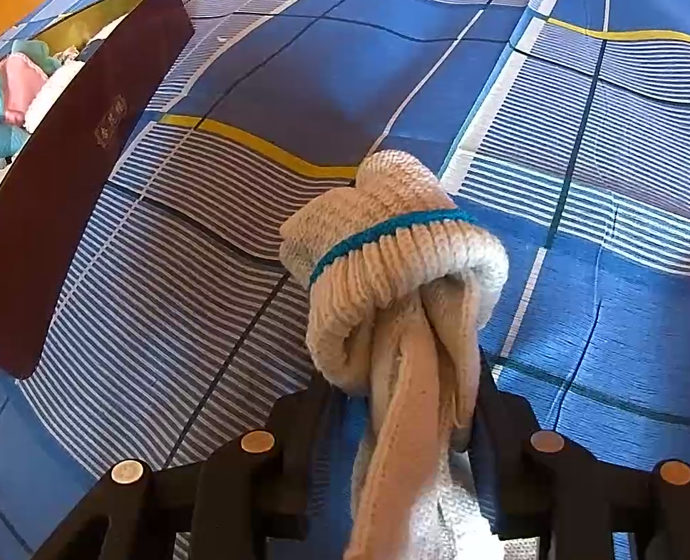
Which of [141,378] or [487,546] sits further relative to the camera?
[141,378]

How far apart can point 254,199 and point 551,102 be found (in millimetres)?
136

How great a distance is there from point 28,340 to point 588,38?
31.5 centimetres

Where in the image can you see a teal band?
[388, 228]

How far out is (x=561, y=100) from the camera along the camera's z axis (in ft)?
0.551

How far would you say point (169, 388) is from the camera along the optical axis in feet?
0.453

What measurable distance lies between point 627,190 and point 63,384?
0.234 meters

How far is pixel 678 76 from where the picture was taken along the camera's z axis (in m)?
0.154

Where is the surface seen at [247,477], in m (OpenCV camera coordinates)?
(-0.018, 0.035, 0.071)

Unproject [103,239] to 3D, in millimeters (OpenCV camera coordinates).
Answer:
(-112, -16, 181)

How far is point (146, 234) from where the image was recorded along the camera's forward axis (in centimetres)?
17.4

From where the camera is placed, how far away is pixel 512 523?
6.3cm

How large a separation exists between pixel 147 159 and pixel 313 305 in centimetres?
15.5

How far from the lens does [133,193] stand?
0.191m

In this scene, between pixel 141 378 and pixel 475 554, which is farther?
pixel 141 378

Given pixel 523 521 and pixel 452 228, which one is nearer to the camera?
pixel 523 521

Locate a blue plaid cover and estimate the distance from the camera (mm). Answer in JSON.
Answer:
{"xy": [660, 172], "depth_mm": 141}

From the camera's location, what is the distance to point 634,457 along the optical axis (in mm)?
98

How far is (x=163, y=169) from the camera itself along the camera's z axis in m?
0.192
